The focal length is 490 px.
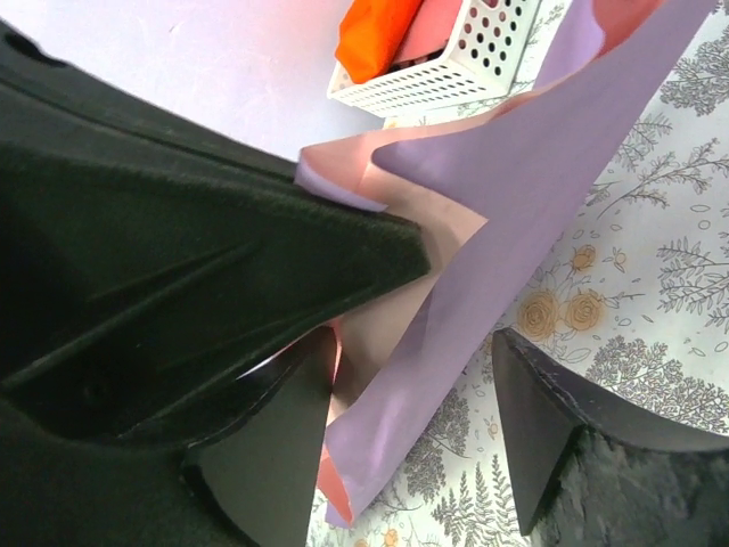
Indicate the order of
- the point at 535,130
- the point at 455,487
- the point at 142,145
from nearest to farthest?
the point at 142,145
the point at 535,130
the point at 455,487

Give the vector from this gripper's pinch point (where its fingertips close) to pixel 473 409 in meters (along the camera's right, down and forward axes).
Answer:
(0.074, 0.091, 0.246)

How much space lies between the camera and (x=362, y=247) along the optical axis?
100 millimetres

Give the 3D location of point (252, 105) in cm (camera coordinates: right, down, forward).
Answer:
(-14.4, -21.9, 66.1)

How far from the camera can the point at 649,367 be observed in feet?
0.903

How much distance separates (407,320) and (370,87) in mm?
490

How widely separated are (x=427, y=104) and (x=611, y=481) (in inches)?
21.72

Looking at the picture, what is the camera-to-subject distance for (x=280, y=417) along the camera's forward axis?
0.316 ft

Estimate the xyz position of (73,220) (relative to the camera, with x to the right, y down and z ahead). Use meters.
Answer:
(-0.048, -0.009, 0.088)

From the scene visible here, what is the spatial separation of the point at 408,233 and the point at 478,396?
323mm

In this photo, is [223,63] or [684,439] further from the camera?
[223,63]

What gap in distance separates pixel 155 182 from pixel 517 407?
91 millimetres

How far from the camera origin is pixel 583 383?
3.73 inches

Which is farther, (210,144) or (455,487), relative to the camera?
(455,487)

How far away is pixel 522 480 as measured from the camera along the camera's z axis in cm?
11.0

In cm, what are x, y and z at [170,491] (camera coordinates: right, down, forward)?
(-2.1, 2.4, 5.6)

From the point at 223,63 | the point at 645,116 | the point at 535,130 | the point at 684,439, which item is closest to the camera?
the point at 684,439

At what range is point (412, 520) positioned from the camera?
423 millimetres

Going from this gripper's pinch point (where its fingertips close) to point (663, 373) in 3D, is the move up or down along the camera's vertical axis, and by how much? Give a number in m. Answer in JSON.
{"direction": "down", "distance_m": 0.038}

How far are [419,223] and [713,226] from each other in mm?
247

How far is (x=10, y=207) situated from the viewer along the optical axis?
0.277ft

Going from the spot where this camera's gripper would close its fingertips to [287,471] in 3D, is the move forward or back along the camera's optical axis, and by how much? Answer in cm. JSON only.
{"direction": "back", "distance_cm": 4.7}

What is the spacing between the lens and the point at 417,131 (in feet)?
0.310

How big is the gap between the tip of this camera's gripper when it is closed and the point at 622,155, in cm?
26.8

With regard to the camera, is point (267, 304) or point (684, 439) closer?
point (684, 439)

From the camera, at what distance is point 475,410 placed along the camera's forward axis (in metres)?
0.393
